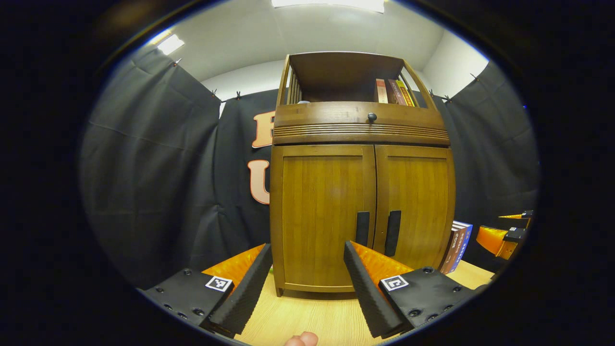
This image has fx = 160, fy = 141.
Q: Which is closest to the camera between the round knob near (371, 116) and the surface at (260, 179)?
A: round knob near (371, 116)
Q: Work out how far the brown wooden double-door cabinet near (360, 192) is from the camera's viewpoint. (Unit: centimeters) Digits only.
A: 37.6
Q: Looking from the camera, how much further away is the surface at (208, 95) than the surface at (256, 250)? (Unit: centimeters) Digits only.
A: 73.4
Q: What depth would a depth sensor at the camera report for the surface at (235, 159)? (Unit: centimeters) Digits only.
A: 102.7
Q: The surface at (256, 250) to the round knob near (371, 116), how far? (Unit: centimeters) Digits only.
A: 43.5
